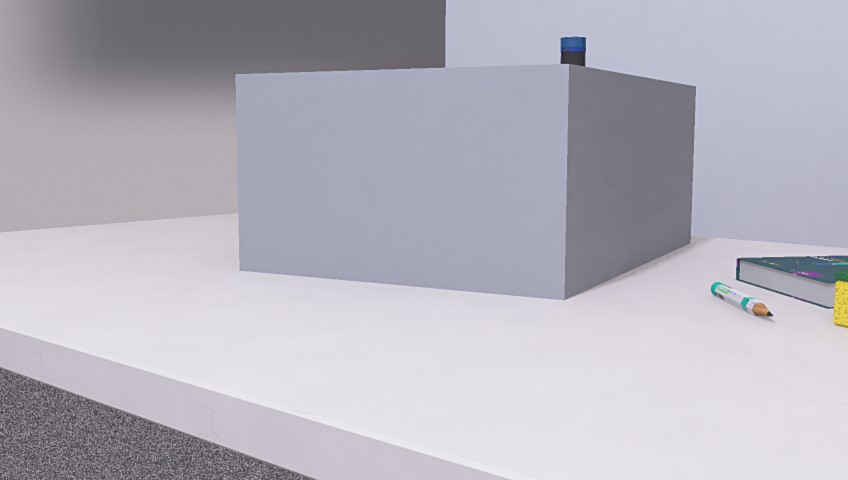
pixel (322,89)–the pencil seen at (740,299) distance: 36.2 centimetres.
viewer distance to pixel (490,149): 71.1 centimetres.
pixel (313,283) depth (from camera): 76.9 centimetres.
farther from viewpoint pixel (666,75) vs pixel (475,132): Pixel (666,75).
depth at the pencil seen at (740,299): 65.8 centimetres.
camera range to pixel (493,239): 71.8 centimetres.
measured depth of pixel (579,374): 48.6 centimetres.
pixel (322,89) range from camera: 77.7 centimetres.
